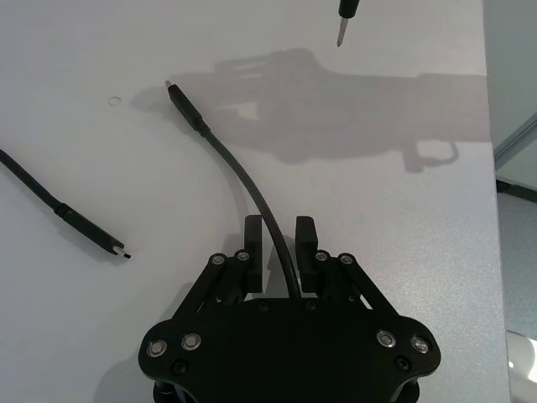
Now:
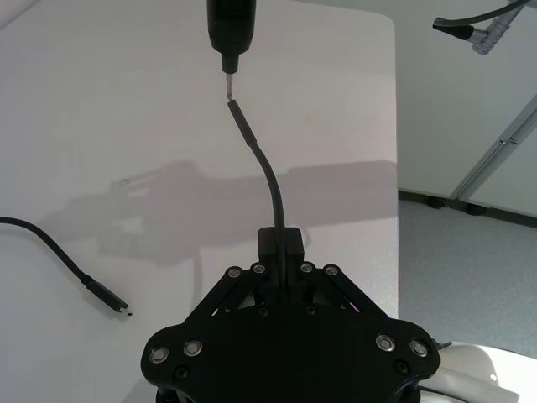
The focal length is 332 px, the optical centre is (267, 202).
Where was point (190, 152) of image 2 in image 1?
[218, 53]
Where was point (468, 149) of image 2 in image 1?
[507, 118]
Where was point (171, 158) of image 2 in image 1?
[191, 58]
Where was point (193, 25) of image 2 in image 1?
out of view
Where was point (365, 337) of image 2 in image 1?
on the gripper
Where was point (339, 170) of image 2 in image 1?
[416, 95]
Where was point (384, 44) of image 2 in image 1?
out of view
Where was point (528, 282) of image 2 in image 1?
out of view
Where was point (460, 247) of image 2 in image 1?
hidden
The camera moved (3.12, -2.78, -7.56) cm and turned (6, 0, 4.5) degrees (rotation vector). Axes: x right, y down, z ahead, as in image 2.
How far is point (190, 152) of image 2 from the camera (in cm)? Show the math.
In image 1: (218, 53)
Lens distortion: small
Corrected for the turn = (218, 53) rotated by (-6, 0, -4.5) degrees = (210, 97)
Parallax in y = 97 - 152 = -55 px
Pixels from centre = 97 - 202 = -105 px
Depth = (focal length * move down - pixels from centre * move ahead) / parallax = (332 * (-2.78) - (-105) * (-7.56)) / (-55) = (-922.96 - 793.8) / (-55) = -1716.76 / (-55) = 31.2 cm
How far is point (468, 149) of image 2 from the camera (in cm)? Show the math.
In image 1: (507, 118)
Lens distortion: small
Corrected for the turn = (507, 118) rotated by (-6, 0, -4.5) degrees = (496, 136)
Parallax in x = 496 - 468 = 28 px
Pixels from centre = 496 - 267 = 229 px
Depth = (focal length * move right - pixels from centre * move ahead) / parallax = (332 * 3.12 - 229 * (-7.56)) / 28 = (1035.84 - (-1731.24)) / 28 = 2767.08 / 28 = 98.8 cm
